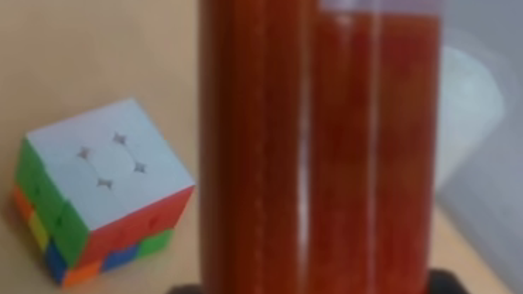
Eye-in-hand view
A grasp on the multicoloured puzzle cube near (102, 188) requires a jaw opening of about seventy-nine millimetres.
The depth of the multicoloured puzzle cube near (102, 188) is three hundred seventy-eight millimetres.
